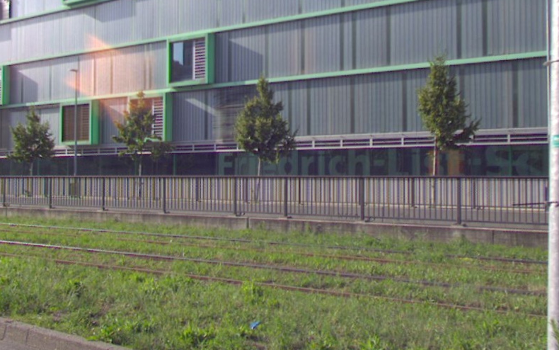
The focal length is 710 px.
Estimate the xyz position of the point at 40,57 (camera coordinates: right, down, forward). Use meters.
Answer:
(-19.65, -9.38, 56.33)

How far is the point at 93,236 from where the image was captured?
1450 cm

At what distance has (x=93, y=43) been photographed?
174 ft

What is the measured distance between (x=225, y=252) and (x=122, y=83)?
41.3 meters

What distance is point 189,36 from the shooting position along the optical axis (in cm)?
4668

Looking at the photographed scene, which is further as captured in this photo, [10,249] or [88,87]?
[88,87]

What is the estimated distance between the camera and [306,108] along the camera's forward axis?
4259cm

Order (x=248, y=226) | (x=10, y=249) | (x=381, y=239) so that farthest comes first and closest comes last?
(x=248, y=226), (x=381, y=239), (x=10, y=249)

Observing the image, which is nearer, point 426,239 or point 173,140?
point 426,239

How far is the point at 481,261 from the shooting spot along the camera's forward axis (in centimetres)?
1169

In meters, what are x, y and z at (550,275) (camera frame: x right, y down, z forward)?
(3.54, 1.28, 9.66)

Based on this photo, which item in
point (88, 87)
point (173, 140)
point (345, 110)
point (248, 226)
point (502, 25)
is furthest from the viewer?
point (88, 87)

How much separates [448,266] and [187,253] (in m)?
4.00

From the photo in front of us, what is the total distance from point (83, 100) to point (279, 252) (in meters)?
43.9

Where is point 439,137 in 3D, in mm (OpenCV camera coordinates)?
(7257, -1658, 32945)

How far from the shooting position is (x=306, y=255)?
1164 centimetres

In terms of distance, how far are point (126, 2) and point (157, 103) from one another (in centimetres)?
757

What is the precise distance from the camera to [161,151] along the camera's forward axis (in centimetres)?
4302

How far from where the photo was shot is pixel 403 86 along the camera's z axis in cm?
3907

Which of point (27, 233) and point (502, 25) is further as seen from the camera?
point (502, 25)

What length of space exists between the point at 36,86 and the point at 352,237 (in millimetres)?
47631

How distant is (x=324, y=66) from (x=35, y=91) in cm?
2706

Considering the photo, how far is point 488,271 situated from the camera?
10276 mm
